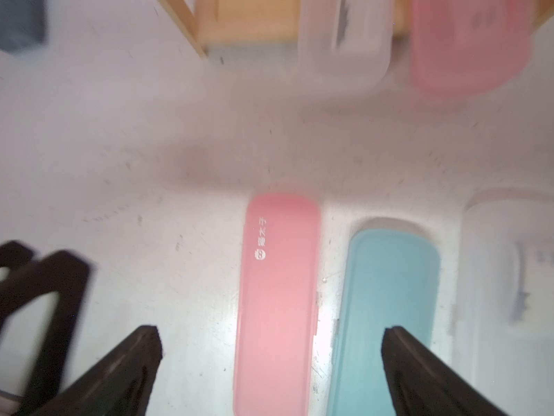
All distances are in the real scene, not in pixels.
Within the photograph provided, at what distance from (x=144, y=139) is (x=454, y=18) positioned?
30.2cm

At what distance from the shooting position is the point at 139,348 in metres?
0.081

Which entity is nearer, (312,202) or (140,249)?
(312,202)

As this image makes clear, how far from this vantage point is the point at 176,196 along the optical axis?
0.838 feet

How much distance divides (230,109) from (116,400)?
232 millimetres

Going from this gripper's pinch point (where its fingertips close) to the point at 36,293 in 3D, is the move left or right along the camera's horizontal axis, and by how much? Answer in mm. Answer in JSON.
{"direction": "left", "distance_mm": 93}

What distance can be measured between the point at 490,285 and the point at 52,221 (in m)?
0.468

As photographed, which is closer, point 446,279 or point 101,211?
point 446,279

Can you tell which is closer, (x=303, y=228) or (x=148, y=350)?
(x=148, y=350)

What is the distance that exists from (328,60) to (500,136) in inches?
6.32

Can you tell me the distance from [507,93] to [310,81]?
17.1cm

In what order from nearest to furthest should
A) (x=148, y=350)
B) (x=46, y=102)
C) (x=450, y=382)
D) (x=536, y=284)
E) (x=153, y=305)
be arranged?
(x=450, y=382), (x=148, y=350), (x=536, y=284), (x=153, y=305), (x=46, y=102)

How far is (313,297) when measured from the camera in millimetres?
225

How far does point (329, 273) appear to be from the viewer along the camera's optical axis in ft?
0.740

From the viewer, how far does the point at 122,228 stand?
267 millimetres

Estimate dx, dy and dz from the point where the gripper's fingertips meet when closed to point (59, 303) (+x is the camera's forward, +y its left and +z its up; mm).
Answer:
(1, 91, 13)

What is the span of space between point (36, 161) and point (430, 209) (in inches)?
17.85

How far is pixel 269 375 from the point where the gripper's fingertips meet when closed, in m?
0.174

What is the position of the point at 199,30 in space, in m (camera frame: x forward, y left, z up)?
(0.234, 0.079, 0.167)

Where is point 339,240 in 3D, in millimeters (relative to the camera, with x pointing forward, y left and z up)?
(224, -60, -29)

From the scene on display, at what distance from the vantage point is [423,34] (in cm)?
17.8

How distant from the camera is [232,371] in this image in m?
0.241

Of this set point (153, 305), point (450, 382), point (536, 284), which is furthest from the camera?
point (153, 305)

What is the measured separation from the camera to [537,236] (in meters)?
0.193

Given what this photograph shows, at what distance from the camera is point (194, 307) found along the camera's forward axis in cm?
24.9

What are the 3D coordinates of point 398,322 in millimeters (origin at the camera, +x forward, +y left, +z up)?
(213, -111, -97)

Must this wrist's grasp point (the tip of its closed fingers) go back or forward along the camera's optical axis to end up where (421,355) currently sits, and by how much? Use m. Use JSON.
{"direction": "back", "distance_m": 0.020}
